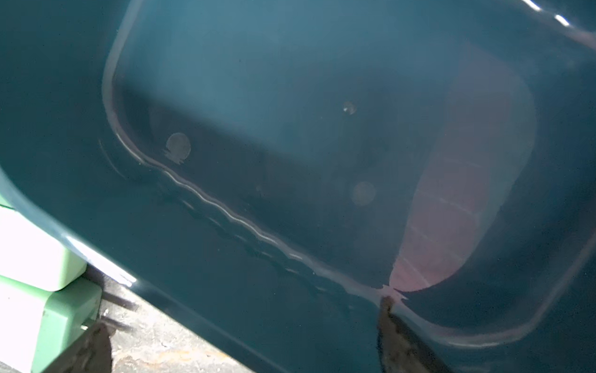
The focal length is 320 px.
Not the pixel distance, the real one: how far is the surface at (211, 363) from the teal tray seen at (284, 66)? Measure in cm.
~14.4cm

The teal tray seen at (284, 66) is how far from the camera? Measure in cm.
~14.5cm

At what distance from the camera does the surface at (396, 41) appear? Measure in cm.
~14.6cm

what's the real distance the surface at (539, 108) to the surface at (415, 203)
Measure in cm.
~6.1cm

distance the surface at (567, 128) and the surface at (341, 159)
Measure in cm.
~9.2cm

